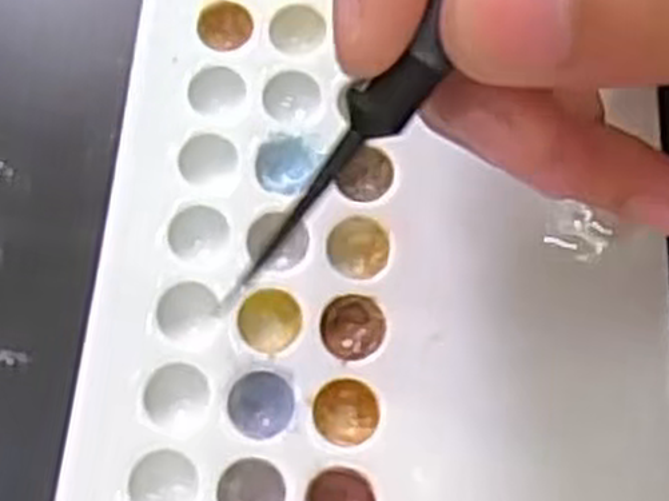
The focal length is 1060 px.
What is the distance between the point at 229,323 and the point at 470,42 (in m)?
0.07

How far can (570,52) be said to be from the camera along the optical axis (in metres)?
0.12

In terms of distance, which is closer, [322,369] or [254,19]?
[322,369]

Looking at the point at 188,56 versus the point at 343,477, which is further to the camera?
the point at 188,56

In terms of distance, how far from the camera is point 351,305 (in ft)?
0.57

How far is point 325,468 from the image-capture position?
164mm

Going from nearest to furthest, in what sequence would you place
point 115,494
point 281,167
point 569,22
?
point 569,22 → point 115,494 → point 281,167

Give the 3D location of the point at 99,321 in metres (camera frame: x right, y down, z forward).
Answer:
(-0.038, 0.011, 0.171)

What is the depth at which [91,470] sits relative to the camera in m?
0.16

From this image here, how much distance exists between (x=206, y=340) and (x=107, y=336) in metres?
0.02

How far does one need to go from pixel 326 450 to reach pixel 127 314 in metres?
0.04

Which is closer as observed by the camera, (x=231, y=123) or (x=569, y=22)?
(x=569, y=22)

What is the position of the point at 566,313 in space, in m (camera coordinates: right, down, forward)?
(0.037, 0.010, 0.174)

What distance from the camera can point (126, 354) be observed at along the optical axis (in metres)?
0.17

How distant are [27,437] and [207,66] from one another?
0.64 metres

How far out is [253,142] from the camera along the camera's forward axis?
183mm

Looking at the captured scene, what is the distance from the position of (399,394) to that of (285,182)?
0.04m

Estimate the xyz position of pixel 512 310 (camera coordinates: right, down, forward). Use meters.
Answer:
(0.028, 0.010, 0.174)

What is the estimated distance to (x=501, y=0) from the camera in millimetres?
119

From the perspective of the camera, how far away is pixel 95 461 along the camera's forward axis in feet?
0.54

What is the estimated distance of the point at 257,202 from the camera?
179 millimetres

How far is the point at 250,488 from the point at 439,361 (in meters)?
0.04

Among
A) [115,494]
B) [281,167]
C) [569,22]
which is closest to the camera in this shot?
[569,22]
